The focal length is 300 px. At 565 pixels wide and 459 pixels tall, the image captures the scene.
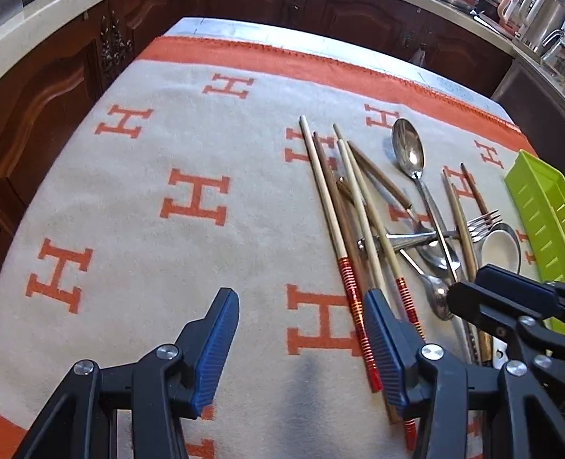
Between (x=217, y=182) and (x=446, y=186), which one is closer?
(x=217, y=182)

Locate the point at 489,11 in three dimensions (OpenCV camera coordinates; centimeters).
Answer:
(90.2, -95.6, 80.3)

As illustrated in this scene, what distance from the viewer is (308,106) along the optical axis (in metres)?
0.288

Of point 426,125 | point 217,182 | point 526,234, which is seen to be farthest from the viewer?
point 426,125

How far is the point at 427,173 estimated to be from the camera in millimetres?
270

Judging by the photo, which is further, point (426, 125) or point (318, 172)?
point (426, 125)

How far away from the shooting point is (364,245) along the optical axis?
0.661ft

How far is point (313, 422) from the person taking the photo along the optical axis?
138mm

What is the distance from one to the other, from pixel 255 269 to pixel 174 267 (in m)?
0.051

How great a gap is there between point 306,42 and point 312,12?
430mm

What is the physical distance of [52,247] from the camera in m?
0.159

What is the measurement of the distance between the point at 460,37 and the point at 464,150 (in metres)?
0.718

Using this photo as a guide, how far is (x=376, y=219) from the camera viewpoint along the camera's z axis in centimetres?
21.3

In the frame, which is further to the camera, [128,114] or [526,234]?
[526,234]

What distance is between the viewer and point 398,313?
18.4 cm

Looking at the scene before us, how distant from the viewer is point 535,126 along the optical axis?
2.036ft

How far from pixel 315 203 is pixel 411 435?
0.177 meters

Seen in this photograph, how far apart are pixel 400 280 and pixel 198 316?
0.131 meters

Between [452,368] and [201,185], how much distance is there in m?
0.192

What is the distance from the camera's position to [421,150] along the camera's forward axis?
0.865 feet

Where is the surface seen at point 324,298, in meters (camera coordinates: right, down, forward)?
(0.026, 0.043, 0.182)

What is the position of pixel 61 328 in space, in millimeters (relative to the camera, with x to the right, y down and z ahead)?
(-133, 61, 135)

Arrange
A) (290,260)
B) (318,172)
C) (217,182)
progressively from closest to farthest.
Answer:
(290,260)
(217,182)
(318,172)
